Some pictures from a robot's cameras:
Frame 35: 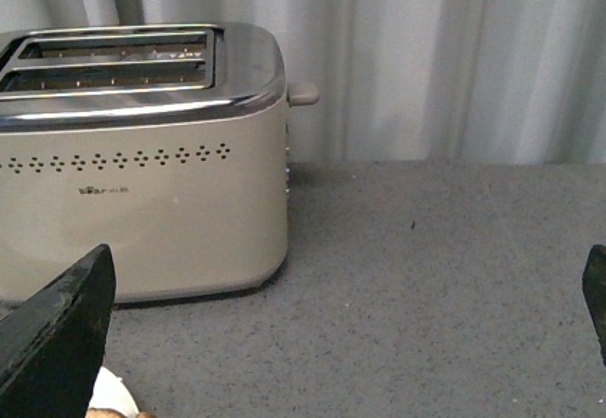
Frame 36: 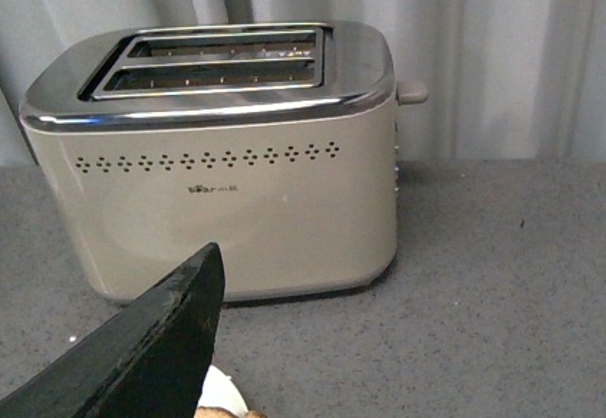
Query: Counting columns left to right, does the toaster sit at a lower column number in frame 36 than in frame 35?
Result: no
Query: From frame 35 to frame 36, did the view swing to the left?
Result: yes
